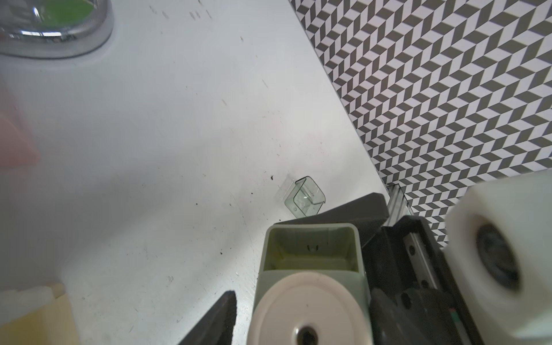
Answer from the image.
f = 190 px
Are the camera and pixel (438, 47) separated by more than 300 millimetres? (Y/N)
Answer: Y
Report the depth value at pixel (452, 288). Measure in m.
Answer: 0.103 metres
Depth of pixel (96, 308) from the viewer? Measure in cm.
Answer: 16.1 centimetres
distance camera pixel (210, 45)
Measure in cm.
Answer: 31.0 centimetres
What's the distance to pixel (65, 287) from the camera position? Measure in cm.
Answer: 15.4 centimetres
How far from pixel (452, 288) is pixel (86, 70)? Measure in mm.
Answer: 350 millimetres
